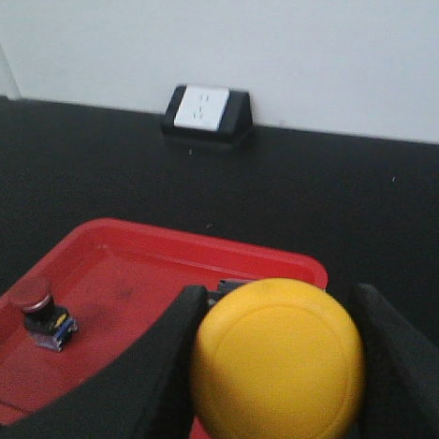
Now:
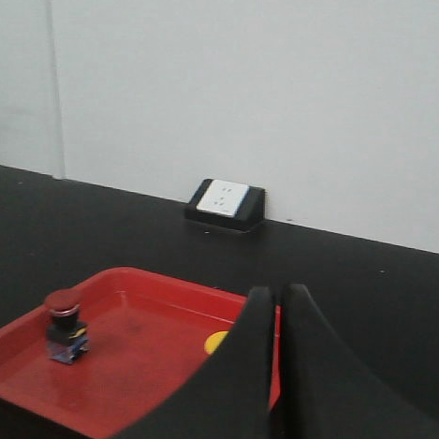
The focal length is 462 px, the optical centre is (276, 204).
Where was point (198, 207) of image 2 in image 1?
[176, 122]
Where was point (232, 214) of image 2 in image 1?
[215, 128]
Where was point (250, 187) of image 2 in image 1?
[230, 93]
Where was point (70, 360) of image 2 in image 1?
[59, 347]
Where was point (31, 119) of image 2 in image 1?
out of view
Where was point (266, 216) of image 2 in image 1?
[255, 121]
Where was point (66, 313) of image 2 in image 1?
[38, 306]
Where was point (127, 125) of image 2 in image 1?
[75, 29]
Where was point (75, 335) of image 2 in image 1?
[56, 324]
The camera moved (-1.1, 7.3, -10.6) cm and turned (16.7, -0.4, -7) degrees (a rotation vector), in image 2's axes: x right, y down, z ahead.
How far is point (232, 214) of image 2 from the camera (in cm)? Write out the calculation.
Same point in image 1: (215, 128)
Lens distortion: small
With the camera's turn undone = (215, 128) rotated by (-16.7, 0.4, 7) degrees = (220, 257)
Parallax in y = 257 − 214 = 43 px
Pixels from centre = 257 − 204 = 53 px
Depth = (focal length × move down − pixels from centre × move ahead) / parallax = (462 × 7.3 − 53 × (-10.6)) / 43 = (3372.6 − (-561.8)) / 43 = 3934.4 / 43 = 91.5 cm
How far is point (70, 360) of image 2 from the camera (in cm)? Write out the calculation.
Same point in image 1: (59, 347)
Lens distortion: small
With the camera's turn undone = (59, 347) rotated by (-16.7, 0.4, 7) degrees = (6, 480)
Parallax in y = 480 − 360 = 120 px
Pixels from centre = 480 − 204 = 276 px
Depth = (focal length × move down − pixels from centre × move ahead) / parallax = (462 × 7.3 − 276 × (-10.6)) / 120 = (3372.6 − (-2925.6)) / 120 = 6298.2 / 120 = 52.5 cm
